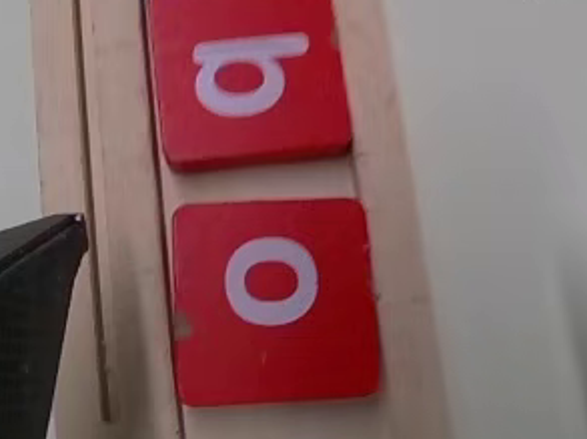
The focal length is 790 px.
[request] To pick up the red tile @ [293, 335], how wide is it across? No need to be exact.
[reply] about 30mm
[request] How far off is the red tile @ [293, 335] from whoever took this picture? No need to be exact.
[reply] about 121mm
